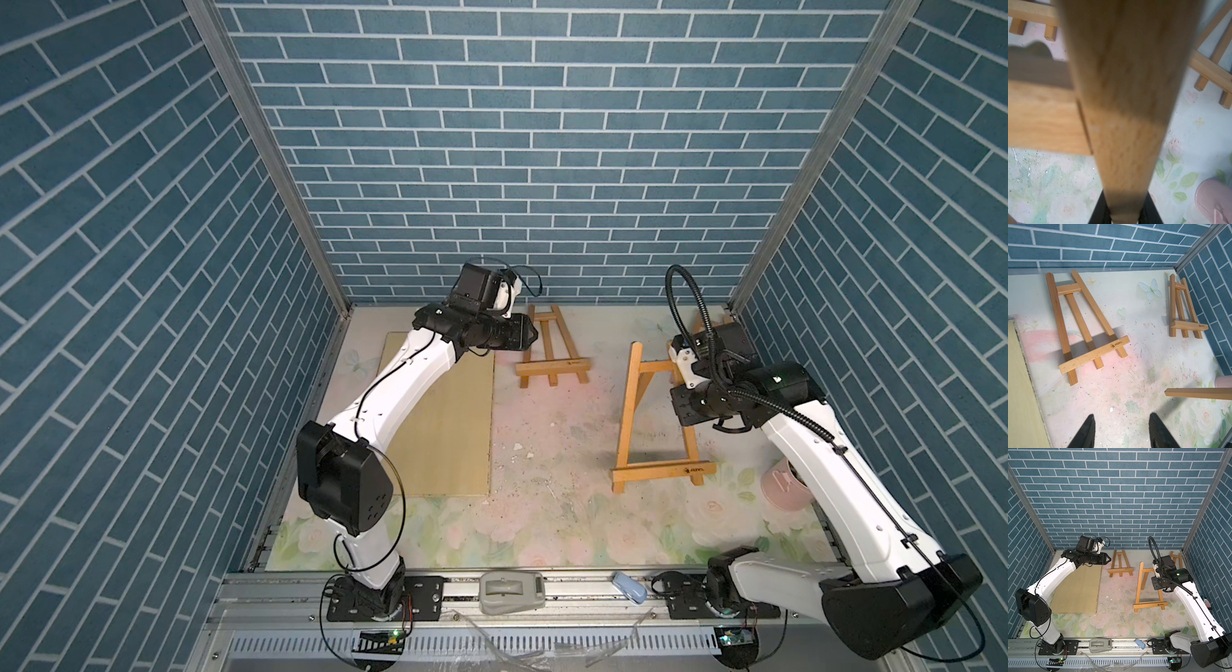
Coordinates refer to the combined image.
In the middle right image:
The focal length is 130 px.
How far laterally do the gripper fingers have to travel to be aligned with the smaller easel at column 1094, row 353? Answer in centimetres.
left: 6.8

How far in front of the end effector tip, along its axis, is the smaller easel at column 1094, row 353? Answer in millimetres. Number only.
207

